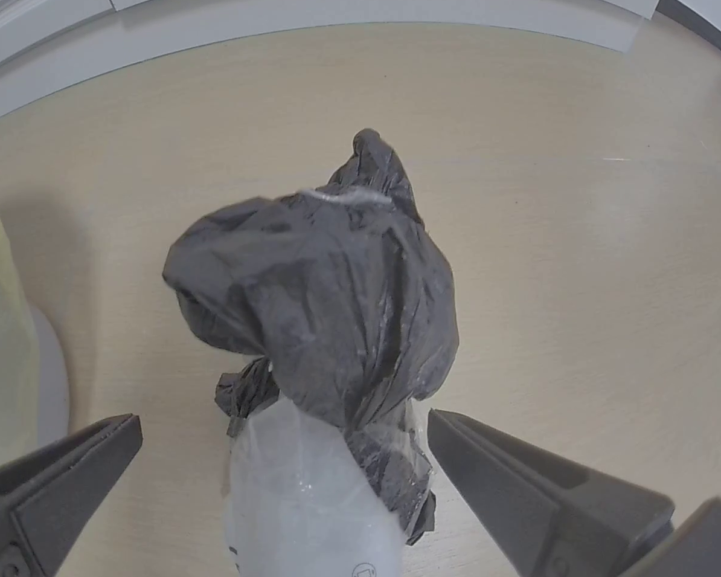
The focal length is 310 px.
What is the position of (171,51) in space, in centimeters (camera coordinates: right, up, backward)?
(-22.9, 31.1, -28.8)

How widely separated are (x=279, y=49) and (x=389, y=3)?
0.155 meters

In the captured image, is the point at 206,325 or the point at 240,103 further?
the point at 240,103

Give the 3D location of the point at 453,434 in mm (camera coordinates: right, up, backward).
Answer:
(29, -43, -91)

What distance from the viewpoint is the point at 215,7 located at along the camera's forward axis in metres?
0.255

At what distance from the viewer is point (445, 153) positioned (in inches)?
9.63

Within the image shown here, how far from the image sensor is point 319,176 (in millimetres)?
226

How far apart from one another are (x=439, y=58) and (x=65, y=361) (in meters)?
0.459

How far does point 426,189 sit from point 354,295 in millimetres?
173

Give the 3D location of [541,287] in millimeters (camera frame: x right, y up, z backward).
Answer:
(123, -1, -206)

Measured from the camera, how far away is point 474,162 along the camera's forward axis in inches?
9.57

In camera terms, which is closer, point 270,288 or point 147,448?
point 270,288

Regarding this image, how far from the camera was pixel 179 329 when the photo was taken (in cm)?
17.5

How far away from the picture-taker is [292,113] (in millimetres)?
251

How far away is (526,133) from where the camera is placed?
0.869ft

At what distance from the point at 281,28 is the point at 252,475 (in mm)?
449

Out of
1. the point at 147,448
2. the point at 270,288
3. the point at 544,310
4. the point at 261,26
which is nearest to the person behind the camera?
the point at 270,288

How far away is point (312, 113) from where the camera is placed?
253mm

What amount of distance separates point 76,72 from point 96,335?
39.9cm

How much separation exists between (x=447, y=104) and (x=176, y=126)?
0.261 metres

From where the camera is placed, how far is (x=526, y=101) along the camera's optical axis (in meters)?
0.287

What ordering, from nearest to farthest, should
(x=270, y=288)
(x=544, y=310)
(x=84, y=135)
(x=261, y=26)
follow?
(x=270, y=288) → (x=544, y=310) → (x=84, y=135) → (x=261, y=26)

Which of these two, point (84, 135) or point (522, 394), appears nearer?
point (522, 394)
